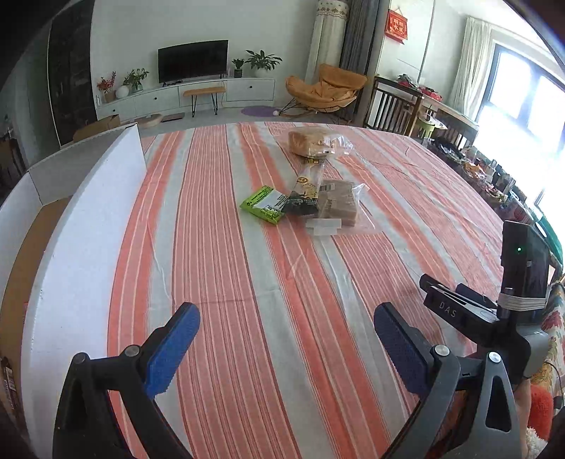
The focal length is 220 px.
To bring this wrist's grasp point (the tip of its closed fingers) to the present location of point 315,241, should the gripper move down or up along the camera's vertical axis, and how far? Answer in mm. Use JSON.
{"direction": "up", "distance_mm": 36}

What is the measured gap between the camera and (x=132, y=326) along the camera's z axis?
160 mm

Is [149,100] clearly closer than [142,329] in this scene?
No

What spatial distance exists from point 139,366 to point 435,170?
0.70 meters

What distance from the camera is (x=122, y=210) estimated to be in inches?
9.15

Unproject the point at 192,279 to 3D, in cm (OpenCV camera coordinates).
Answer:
(-9.5, 3.8, 20.6)

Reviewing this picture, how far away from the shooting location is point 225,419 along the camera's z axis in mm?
124

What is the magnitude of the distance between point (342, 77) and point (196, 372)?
2.67 m

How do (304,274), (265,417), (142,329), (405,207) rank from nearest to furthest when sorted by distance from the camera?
(265,417)
(142,329)
(304,274)
(405,207)

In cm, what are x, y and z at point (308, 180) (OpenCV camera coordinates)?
(3.3, -9.0, 30.8)

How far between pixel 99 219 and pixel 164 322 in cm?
13.4

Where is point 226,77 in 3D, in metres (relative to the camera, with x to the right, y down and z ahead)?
(-0.721, -2.042, 2.051)

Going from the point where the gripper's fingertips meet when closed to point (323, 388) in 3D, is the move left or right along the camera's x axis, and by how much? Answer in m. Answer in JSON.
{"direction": "right", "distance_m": 0.032}

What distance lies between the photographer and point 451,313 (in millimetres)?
135

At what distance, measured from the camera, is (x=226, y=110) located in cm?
218.5

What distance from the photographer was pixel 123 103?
167.1cm

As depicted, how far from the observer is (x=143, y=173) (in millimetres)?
311

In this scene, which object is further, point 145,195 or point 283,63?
point 283,63

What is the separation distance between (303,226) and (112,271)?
0.792 feet

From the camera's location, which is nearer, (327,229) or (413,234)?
(327,229)

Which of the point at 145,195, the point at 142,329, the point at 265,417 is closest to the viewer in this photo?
the point at 265,417

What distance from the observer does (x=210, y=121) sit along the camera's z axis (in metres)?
1.89

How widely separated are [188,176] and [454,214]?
0.52m

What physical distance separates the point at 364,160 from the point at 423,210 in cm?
17.6

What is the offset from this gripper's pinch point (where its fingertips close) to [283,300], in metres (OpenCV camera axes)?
(-0.002, 0.021, 0.073)

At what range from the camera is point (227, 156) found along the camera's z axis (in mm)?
377

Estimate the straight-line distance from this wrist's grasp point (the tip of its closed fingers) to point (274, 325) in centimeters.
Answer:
6.9
